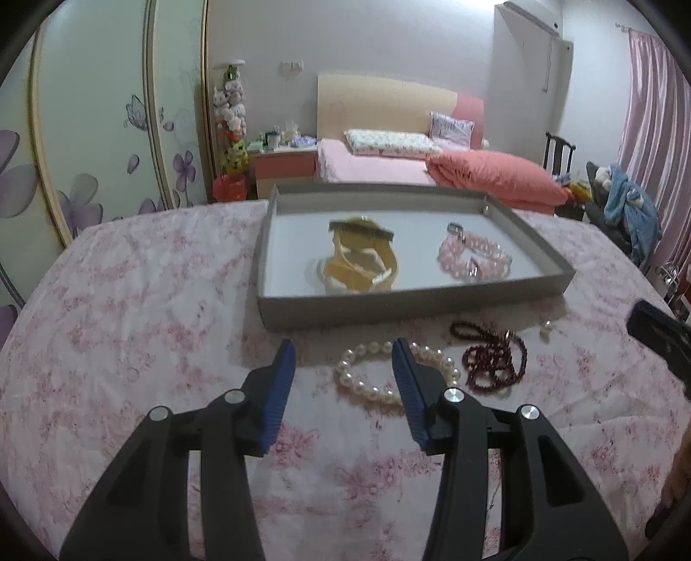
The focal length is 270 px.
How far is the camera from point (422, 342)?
186 mm

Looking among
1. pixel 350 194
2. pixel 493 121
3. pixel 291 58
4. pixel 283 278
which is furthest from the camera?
pixel 493 121

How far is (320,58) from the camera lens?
1479mm

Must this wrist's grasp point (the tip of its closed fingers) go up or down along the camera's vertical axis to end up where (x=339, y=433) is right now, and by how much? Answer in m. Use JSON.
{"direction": "down", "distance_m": 0.052}

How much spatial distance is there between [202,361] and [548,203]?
61.79 inches

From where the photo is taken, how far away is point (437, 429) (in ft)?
0.208

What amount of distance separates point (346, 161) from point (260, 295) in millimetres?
1514

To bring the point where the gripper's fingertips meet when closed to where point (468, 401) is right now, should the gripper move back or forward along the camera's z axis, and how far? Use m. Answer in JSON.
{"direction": "back", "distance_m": 0.060}

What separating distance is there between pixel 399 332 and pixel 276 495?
0.140 meters

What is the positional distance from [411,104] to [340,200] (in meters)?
1.998

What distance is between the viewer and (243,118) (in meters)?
1.593

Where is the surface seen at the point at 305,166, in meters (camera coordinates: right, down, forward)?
(-0.276, -0.804, 1.727)

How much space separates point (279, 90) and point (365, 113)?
69.7 cm

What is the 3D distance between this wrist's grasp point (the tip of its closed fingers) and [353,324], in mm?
63

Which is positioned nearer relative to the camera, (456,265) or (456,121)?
(456,265)

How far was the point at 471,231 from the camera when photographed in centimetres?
32.1

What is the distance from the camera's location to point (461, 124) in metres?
1.790

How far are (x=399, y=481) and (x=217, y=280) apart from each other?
0.705 feet

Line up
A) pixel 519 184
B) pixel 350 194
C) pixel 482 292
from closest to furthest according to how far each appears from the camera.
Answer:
pixel 482 292 < pixel 350 194 < pixel 519 184

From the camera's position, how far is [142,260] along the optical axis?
0.795 ft

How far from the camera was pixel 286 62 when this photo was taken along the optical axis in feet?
4.787

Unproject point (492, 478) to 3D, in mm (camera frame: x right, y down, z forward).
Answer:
(87, 117, 106)

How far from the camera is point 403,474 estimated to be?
114 mm

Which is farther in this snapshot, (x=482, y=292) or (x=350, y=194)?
(x=350, y=194)

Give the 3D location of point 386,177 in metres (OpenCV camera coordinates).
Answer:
(0.217, -0.545, 1.308)

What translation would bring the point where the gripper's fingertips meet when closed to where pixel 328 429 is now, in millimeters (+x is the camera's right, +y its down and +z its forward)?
(-9, 50, 5)

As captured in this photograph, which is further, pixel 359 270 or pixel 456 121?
pixel 456 121
